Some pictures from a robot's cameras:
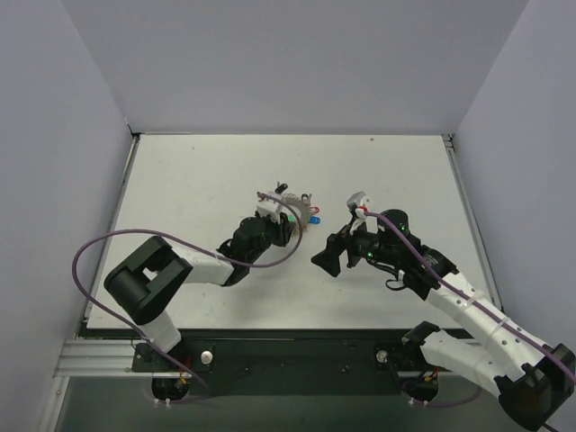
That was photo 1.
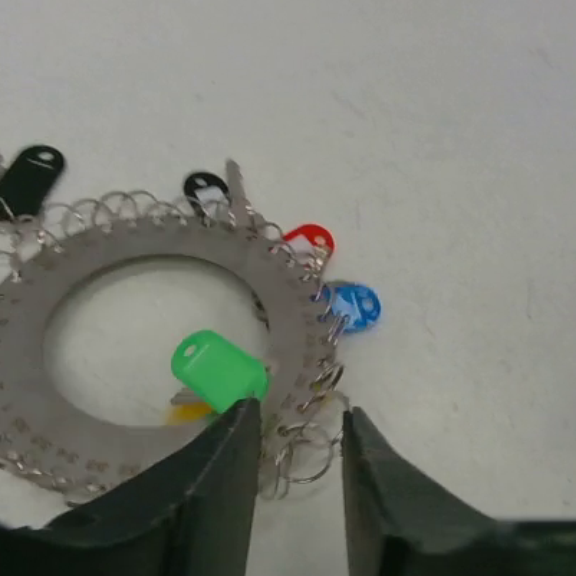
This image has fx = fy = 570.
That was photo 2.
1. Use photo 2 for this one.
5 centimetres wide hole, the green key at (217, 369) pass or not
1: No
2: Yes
2
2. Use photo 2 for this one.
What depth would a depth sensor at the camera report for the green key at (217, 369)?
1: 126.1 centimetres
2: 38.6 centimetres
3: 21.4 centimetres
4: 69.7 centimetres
3
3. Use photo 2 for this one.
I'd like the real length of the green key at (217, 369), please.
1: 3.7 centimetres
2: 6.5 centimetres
1
